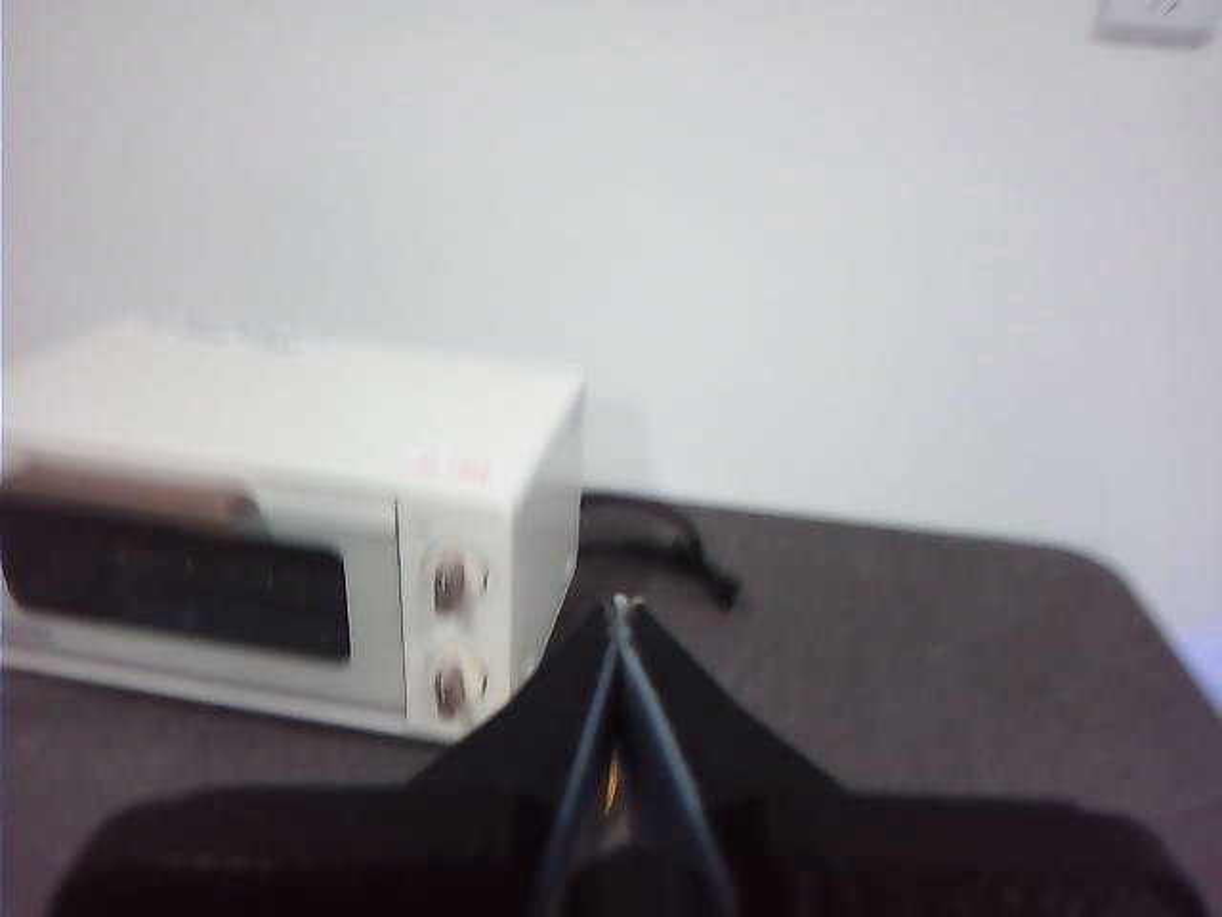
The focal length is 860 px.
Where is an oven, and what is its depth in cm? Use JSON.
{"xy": [289, 526], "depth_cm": 47.8}
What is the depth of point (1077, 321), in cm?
77.2
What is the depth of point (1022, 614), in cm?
74.9
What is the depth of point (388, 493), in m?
0.460
